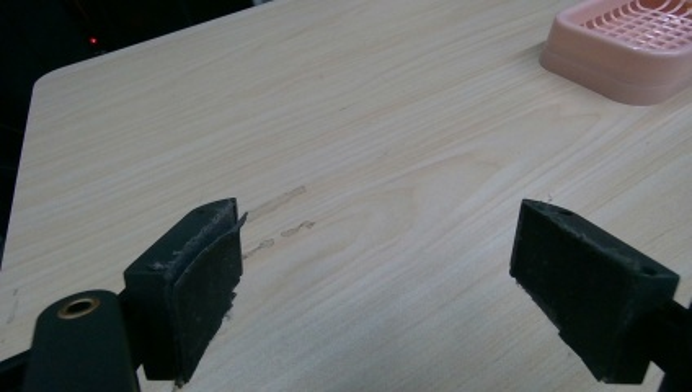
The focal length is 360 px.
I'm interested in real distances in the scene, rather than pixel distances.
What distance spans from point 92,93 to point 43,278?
0.663ft

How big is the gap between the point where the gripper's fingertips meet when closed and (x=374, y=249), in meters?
0.069

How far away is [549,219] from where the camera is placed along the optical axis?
8.4cm

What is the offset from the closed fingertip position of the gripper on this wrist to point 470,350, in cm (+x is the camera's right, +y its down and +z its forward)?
(4.1, 5.5, 2.9)

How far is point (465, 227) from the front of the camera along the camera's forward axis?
18.1 centimetres

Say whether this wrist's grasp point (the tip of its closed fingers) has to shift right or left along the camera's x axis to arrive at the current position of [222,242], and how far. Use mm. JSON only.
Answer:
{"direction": "left", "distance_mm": 38}

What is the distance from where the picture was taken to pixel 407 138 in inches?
9.09

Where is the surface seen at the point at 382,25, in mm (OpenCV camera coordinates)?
(35, -166, 343)

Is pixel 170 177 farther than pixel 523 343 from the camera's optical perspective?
Yes

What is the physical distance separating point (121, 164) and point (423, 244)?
0.216 meters

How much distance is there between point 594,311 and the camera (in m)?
0.073

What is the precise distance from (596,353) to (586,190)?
141mm

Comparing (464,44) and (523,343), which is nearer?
(523,343)

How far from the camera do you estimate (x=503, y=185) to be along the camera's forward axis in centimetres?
19.6

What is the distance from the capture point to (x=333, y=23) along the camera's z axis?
1.173 feet

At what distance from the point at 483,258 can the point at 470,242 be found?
0.41 inches

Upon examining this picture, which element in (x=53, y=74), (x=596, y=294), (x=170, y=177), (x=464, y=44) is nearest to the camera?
(x=596, y=294)

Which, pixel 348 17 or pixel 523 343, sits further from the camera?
pixel 348 17

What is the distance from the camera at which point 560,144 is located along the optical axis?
21.1 centimetres

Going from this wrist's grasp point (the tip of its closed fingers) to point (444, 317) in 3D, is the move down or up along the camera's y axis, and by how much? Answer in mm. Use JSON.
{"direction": "down", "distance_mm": 45}

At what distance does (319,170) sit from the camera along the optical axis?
0.221 m

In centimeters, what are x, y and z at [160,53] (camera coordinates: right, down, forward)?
(-19.1, -14.7, 36.2)

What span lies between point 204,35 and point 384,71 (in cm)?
21.5

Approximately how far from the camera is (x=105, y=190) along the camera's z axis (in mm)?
233

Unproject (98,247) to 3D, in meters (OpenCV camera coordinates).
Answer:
(-0.142, 0.029, 0.202)

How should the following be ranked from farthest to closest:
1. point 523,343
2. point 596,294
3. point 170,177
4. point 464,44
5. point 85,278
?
point 464,44
point 170,177
point 85,278
point 523,343
point 596,294

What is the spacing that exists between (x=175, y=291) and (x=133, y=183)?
206 mm
